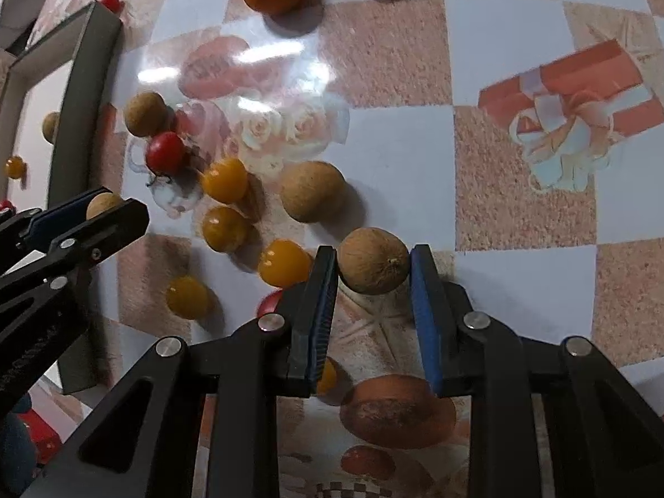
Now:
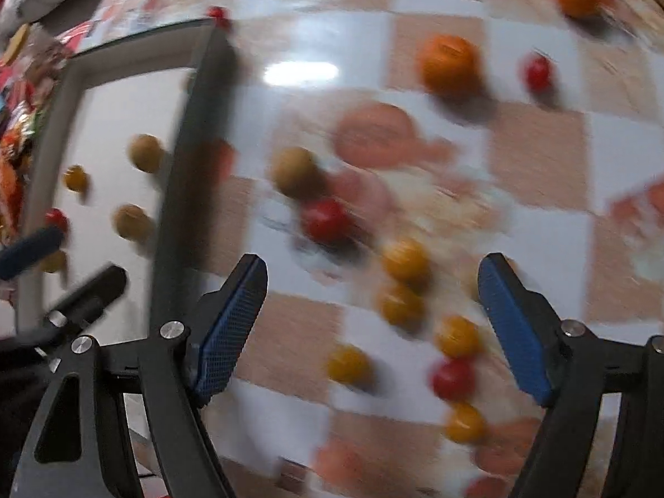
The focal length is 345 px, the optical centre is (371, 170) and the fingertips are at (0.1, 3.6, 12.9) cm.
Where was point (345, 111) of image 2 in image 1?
[191, 50]
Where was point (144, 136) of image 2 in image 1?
[51, 114]
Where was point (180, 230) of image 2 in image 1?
[73, 189]
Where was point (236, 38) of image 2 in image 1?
[123, 14]
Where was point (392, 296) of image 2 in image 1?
[210, 218]
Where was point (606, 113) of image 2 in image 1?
out of view
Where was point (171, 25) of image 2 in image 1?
[71, 17]
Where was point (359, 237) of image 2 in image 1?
[200, 167]
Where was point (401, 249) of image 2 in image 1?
[214, 166]
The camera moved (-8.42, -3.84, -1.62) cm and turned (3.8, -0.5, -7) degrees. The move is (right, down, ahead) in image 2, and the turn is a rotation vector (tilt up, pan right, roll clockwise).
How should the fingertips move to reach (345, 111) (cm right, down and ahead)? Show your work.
Same point in image 1: (191, 50)
Lens distortion: too large to triangulate
Depth by eye ≈ 20.5 cm
Right of the camera = (x − centre x) × depth ÷ focal length = (345 − 371) × 20.5 ÷ 345 = -1.5 cm
Down from the camera = (y − centre y) × depth ÷ focal length = (111 − 170) × 20.5 ÷ 345 = -3.5 cm
Offset = (right, down, depth) − fingertips = (-1.5, -3.5, 20.5) − (0.1, 3.6, 12.9) = (-1.6, -7.1, 7.6) cm
Between the fingers? no
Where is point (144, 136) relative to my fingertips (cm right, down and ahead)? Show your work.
Same point in image 1: (51, 114)
Lens distortion: too large to triangulate
Depth by eye ≈ 19.6 cm
Right of the camera ≈ -15.4 cm
Down from the camera ≈ -2.3 cm
Offset = (right, down, depth) − fingertips = (-15.4, -2.3, 19.6) − (0.1, 3.6, 12.9) = (-15.5, -5.9, 6.7) cm
Between the fingers? no
